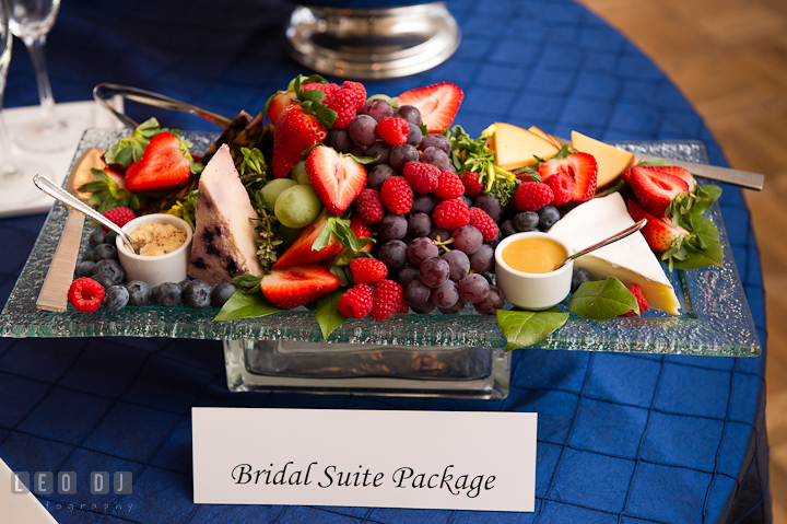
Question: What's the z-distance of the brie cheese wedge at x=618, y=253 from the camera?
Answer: I'd say 734 mm.

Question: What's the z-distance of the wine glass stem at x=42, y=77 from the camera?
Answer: I'd say 957 mm.

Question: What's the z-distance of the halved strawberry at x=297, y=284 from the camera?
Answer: I'd say 705 mm.

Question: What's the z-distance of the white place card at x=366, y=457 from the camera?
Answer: I'd say 679 mm.

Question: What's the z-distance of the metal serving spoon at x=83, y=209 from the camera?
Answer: I'd say 726 mm.

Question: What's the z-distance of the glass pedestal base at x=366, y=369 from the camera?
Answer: I'd say 757 mm.

